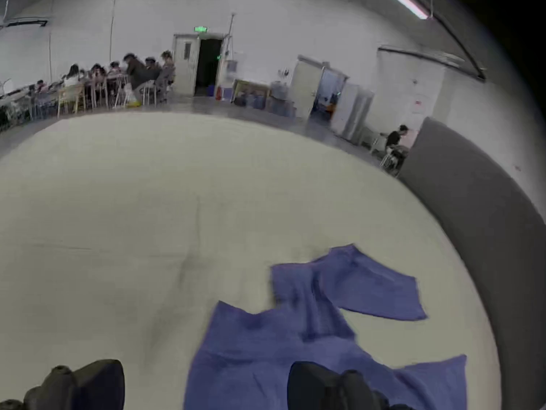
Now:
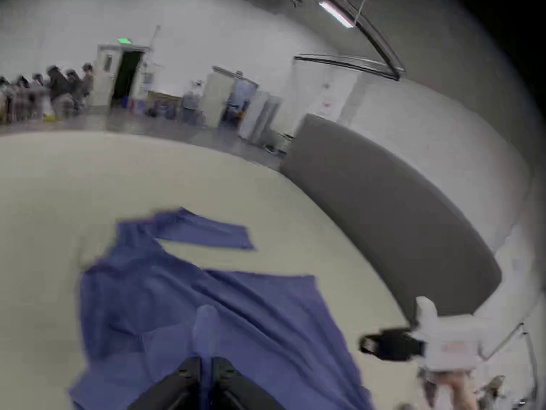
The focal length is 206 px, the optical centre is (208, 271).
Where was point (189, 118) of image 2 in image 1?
[278, 109]
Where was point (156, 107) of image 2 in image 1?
[245, 96]
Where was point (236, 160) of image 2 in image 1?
[361, 163]
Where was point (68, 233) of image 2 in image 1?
[175, 287]
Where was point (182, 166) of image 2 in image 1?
[316, 166]
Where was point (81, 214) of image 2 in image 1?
[196, 241]
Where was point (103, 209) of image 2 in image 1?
[235, 234]
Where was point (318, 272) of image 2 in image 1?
[464, 345]
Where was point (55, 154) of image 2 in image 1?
[142, 134]
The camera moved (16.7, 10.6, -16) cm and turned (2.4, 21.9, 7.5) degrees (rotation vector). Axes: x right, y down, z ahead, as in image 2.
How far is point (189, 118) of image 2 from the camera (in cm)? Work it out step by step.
In image 1: (278, 109)
Lens distortion: too large to triangulate
Depth by eye: about 496.5 cm
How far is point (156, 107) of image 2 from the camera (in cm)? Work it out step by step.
In image 1: (245, 96)
Lens distortion: too large to triangulate
Depth by eye: about 457.1 cm
